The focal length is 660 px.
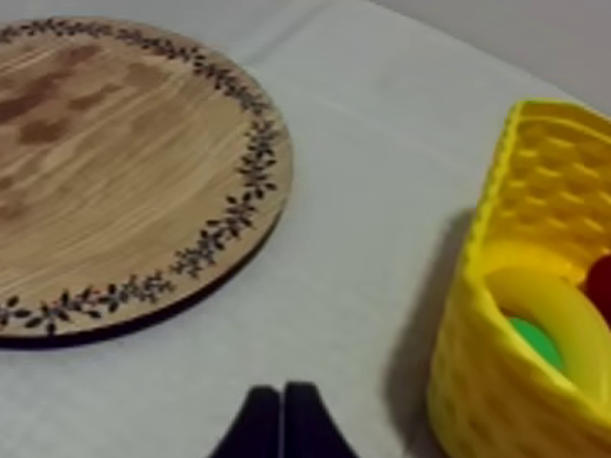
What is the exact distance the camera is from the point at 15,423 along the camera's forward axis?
10.26 inches

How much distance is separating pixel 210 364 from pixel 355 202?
0.153 m

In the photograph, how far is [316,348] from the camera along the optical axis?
327mm

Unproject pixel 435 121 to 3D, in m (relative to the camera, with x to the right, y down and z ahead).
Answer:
(0.101, -0.084, 0.496)

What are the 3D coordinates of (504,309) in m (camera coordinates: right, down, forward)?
(0.108, 0.043, 0.341)

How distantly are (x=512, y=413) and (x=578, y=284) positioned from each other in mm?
194

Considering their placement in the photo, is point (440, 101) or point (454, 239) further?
point (440, 101)

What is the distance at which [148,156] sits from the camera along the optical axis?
393 mm

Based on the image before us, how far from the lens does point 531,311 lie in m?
0.326

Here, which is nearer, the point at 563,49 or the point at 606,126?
the point at 606,126

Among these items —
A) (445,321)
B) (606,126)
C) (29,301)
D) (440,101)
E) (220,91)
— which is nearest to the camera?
(445,321)

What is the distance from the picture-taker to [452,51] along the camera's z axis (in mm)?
590

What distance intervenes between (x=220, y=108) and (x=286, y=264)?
0.133 m

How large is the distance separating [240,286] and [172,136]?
4.79 inches

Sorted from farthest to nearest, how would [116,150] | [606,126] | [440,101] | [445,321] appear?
[440,101]
[116,150]
[606,126]
[445,321]

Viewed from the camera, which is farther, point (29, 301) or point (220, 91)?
point (220, 91)

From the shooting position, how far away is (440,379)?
282 mm

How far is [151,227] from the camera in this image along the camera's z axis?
351mm

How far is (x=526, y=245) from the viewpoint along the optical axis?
409 mm

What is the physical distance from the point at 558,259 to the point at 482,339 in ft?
0.672

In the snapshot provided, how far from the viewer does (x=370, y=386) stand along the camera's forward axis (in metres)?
0.317

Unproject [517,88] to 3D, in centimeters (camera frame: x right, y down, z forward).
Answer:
(19.6, -13.2, 57.3)
